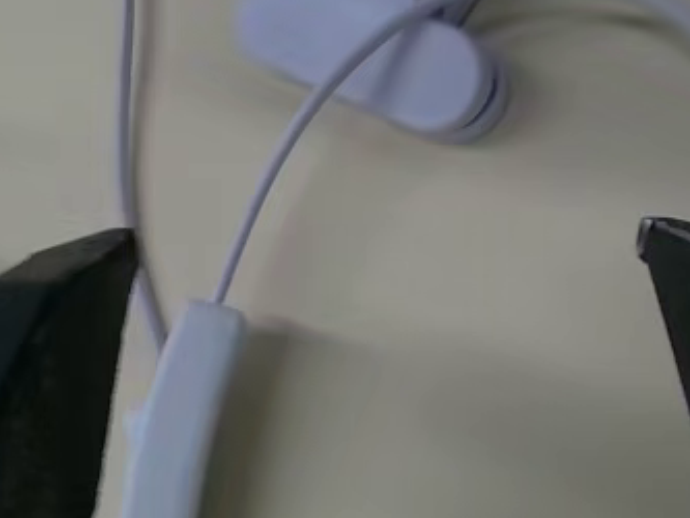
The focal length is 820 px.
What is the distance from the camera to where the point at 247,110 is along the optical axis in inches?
8.61

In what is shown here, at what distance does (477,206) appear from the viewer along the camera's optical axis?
189mm

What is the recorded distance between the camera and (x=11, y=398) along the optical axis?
0.06 meters

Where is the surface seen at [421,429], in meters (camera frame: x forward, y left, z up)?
(0.172, -0.015, -0.035)

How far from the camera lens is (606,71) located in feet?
0.63

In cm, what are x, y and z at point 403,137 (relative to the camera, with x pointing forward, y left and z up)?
(20.2, -1.4, 3.0)

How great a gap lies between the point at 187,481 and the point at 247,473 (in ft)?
0.05

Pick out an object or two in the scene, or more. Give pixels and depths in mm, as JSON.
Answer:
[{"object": "switch", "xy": [181, 452], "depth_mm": 175}]

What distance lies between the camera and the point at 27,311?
7.1 cm

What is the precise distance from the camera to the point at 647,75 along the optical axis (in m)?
0.19

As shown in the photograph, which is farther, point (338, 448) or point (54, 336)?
point (338, 448)

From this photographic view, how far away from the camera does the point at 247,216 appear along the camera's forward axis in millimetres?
204

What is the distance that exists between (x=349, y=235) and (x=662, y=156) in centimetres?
7.2

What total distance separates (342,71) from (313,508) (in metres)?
0.10

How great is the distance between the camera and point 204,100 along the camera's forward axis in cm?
22.5

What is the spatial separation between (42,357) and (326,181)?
13.8 centimetres

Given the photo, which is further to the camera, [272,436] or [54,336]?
[272,436]

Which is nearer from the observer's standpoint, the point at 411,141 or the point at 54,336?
the point at 54,336
